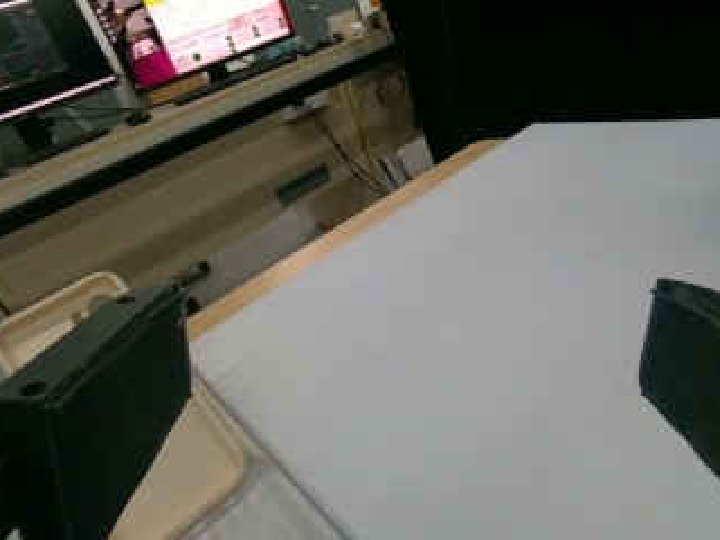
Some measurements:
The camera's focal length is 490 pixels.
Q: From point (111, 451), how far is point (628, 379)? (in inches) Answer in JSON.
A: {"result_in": 10.5}
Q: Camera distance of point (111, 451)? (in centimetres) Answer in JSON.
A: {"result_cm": 6.9}
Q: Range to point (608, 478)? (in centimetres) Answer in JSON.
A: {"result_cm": 21.9}
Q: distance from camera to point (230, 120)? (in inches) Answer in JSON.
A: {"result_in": 44.7}
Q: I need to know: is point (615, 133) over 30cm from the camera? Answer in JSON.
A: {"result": true}
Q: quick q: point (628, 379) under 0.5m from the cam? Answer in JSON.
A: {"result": true}
